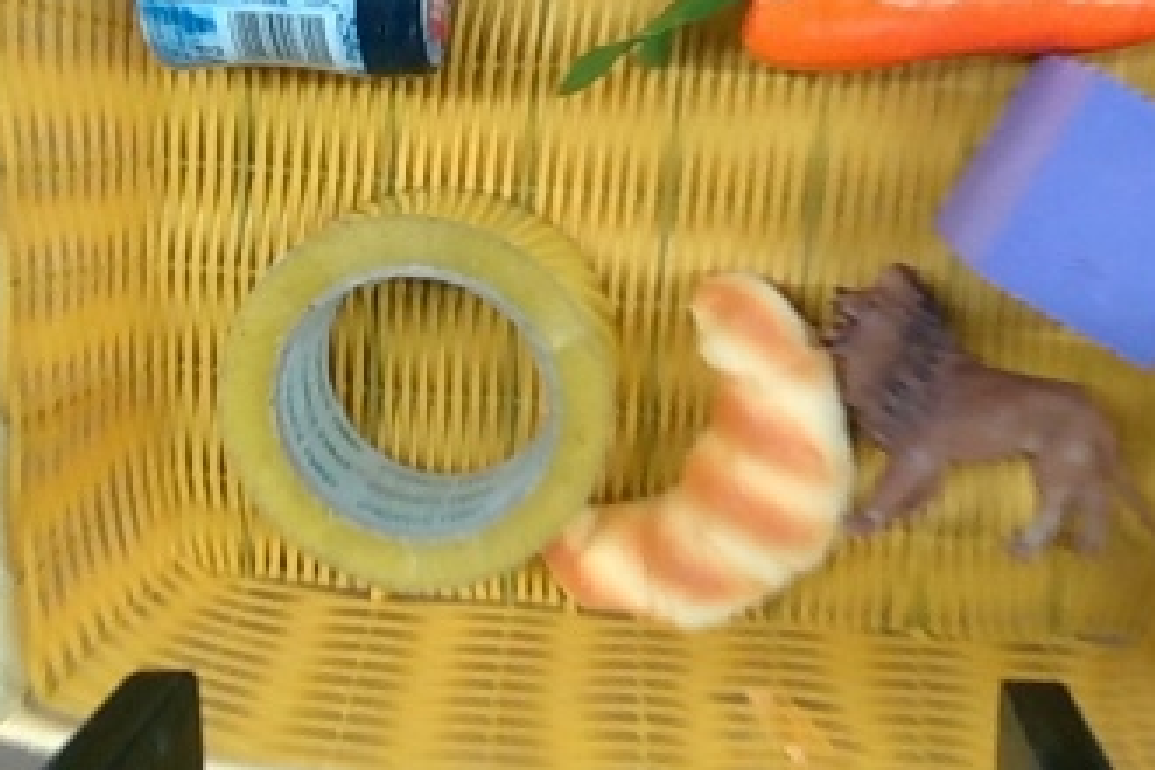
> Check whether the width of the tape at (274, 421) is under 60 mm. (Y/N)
N.
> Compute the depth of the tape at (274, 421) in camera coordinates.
0.381 m.
